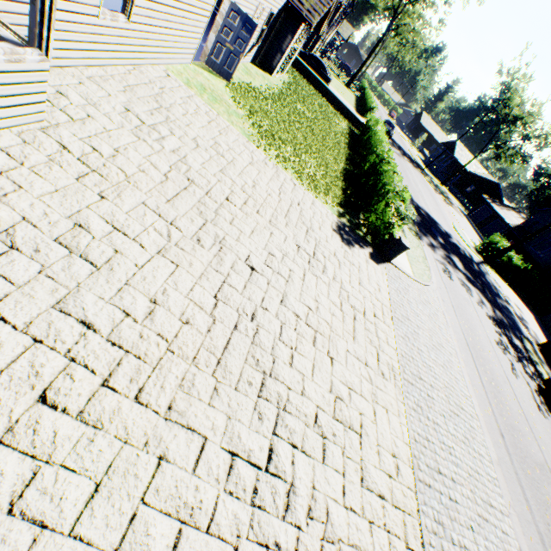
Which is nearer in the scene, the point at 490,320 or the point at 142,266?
the point at 142,266

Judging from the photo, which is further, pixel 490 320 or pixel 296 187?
pixel 490 320

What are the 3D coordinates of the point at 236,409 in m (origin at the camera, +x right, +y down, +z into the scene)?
(-0.54, 1.84, 3.79)

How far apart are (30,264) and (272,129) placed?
10313 millimetres

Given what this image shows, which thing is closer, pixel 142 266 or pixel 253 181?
pixel 142 266

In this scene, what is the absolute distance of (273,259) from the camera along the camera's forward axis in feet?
20.6

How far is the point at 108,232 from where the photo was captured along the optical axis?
163 inches

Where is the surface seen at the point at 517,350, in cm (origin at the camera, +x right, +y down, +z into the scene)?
(1348, 419, 1532)

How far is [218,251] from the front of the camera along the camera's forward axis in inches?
210

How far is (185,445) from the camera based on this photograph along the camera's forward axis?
3189 millimetres

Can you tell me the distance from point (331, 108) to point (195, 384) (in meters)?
26.3

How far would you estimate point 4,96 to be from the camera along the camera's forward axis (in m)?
3.76

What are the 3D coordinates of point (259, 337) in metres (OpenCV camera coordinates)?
(-0.28, 1.06, 4.76)

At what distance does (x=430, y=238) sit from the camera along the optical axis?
18.2 meters

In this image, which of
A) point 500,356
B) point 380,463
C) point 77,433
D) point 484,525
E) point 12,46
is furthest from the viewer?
point 500,356

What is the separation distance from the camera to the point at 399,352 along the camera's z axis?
7.35 m

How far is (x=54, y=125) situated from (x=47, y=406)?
4.58 metres

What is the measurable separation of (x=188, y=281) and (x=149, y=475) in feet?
8.45

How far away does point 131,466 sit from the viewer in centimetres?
280

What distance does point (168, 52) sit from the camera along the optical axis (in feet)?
27.4

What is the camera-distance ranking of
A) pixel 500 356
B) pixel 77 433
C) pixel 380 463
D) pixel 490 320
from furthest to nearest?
pixel 490 320 > pixel 500 356 > pixel 380 463 > pixel 77 433

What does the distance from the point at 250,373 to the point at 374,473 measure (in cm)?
272

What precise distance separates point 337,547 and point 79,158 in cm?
688
